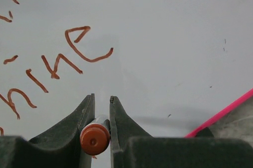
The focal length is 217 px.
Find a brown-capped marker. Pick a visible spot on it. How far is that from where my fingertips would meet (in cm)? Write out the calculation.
Where the fingertips would meet: at (102, 100), depth ≈ 14.9 cm
Brown-capped marker: at (95, 138), depth ≈ 8.1 cm
Forward = object depth - fingertip depth = 8.1 - 14.9 = -6.8 cm
Right of the fingertips ≈ 0.0 cm
Down from the fingertips ≈ 0.6 cm
Distance = √(forward² + right² + down²) = √((-6.8)² + 0.0² + 0.6²) = 6.8 cm
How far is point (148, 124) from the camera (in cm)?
22.0
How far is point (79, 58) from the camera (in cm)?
21.4
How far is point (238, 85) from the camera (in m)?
0.222
